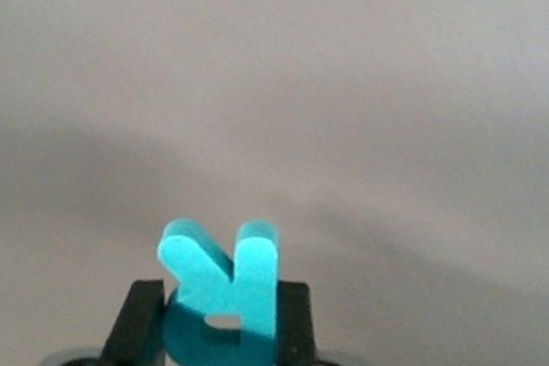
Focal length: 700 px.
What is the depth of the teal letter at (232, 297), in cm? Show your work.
Physical span ≈ 2.2 cm
Edges: (171, 297), (277, 297)
Span in the image = 277 - 171 = 106 px
Depth = focal length * physical span / span in the image = 700 * 2.2 / 106 = 14.5 cm
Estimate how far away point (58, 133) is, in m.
0.225
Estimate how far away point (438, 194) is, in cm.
22.6
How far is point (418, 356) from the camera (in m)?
0.235
